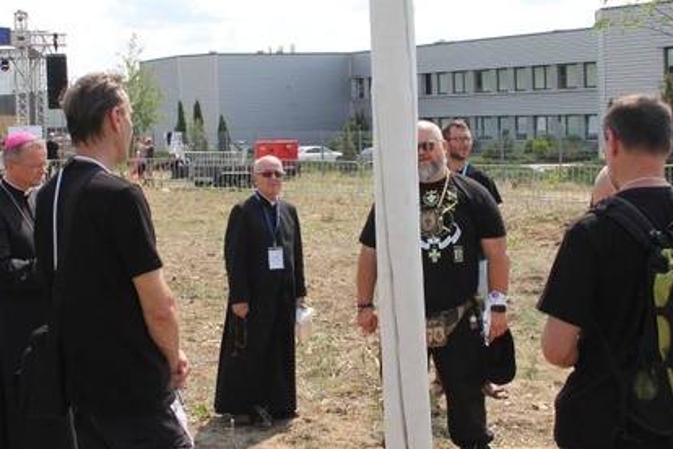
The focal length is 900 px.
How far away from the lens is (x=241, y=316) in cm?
625

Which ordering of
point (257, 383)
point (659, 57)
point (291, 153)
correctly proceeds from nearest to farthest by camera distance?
point (257, 383) → point (291, 153) → point (659, 57)

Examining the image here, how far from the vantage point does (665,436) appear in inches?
104

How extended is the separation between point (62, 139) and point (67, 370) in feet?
84.7

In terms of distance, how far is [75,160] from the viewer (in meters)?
2.81

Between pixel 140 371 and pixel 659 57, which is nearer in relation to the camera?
pixel 140 371

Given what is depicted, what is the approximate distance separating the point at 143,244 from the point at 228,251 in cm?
368

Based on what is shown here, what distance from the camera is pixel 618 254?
260cm

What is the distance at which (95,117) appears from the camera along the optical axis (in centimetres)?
279

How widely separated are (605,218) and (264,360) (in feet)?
13.0

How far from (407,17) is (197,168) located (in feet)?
81.8

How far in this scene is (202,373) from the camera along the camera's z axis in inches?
294

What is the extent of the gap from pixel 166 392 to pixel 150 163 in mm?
27092

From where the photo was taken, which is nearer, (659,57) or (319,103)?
(659,57)

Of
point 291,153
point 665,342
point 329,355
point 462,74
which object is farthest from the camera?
point 462,74

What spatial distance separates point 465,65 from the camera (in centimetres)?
5460

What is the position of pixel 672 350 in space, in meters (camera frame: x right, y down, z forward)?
(0.91, 0.34, 2.53)

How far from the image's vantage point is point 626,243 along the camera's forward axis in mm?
2600

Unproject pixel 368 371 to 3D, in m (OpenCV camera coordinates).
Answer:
(0.25, 1.20, 7.43)

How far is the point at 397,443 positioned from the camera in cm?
331

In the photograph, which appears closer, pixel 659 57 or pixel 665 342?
pixel 665 342

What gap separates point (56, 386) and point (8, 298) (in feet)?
6.01

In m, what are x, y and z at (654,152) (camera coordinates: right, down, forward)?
(0.94, -0.22, 2.73)
